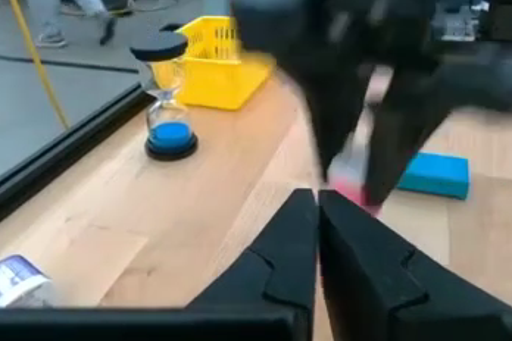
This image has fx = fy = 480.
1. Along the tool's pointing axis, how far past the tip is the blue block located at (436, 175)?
212 millimeters.
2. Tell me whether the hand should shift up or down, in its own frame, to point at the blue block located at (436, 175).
Down.
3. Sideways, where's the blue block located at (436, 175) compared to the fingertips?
109 millimeters right.
